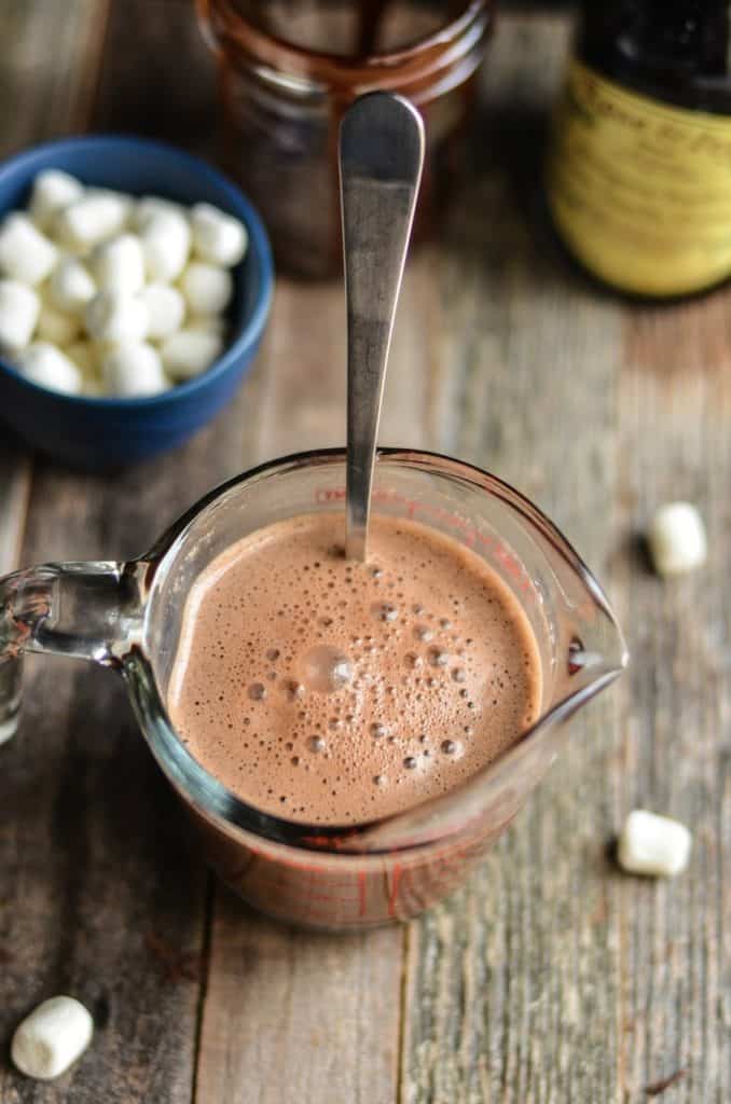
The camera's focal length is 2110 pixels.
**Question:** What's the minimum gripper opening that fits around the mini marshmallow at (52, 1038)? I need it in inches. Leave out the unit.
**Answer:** 0.6

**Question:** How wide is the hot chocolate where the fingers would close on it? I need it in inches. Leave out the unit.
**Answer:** 3.3

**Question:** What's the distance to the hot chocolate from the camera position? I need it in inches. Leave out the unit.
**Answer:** 19.0

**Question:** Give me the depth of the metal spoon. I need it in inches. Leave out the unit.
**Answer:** 17.2

